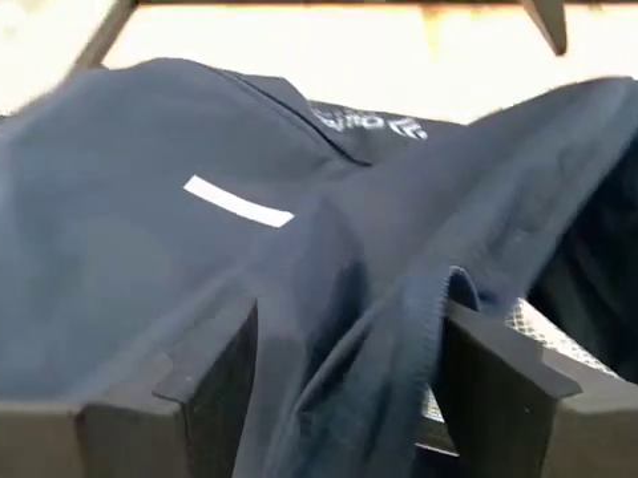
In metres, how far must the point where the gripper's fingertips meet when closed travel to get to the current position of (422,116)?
0.370

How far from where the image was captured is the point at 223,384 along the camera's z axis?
2.80 inches

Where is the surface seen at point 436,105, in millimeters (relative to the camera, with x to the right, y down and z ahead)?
(120, -136, 444)

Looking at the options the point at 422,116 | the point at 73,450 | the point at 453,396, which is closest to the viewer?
the point at 73,450

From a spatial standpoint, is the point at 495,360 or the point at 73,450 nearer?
the point at 73,450

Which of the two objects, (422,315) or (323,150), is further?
(323,150)

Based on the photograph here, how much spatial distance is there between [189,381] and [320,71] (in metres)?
0.474

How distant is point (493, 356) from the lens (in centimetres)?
7.3

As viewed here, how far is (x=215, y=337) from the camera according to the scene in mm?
77

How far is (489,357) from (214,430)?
0.047 m

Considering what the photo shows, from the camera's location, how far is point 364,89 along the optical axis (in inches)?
18.26

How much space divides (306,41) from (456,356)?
0.508m

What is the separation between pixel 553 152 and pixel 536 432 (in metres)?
0.119

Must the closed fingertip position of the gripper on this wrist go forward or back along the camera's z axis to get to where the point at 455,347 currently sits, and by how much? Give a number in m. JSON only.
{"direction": "back", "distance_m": 0.024}

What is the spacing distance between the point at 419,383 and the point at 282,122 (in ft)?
0.741

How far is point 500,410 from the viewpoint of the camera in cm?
7.1

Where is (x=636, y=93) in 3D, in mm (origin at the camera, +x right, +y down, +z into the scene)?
(122, -56, 169)

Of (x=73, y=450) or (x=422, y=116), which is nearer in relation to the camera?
(x=73, y=450)

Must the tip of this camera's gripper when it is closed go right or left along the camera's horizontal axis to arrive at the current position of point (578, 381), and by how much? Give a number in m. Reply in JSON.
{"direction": "right", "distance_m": 0.032}

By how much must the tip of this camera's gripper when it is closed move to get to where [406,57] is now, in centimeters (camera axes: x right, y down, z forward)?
(9.2, -22.6, 38.2)

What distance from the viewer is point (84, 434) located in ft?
0.108

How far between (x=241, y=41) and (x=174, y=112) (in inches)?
12.31

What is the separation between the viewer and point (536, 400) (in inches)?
2.45

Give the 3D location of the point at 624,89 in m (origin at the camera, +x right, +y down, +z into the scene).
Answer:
(0.117, -0.057, 0.168)

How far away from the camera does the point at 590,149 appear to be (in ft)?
0.512

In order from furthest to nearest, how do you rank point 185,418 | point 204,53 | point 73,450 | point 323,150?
point 204,53
point 323,150
point 185,418
point 73,450

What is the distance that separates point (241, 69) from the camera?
0.495m
